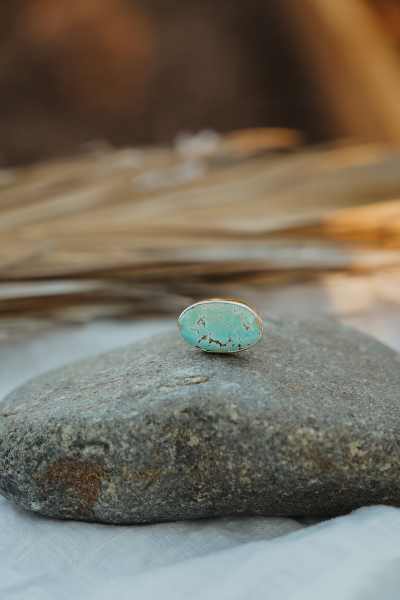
the silver bezel setting long side (mm): 22
